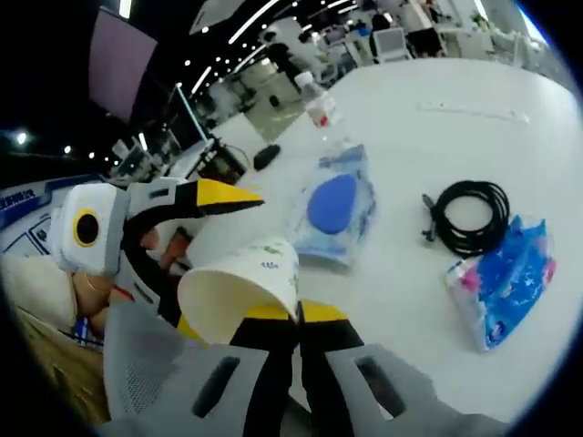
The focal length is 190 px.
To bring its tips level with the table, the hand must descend 9.1cm.
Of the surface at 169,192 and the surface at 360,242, the surface at 169,192 is higher.
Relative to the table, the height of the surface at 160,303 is 15.4cm.
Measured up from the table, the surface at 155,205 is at 19.2cm.
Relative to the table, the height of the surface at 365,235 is 0.0cm.
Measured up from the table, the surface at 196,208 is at 17.0cm.
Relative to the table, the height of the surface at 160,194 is 19.5cm.
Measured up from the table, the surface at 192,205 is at 17.3cm.
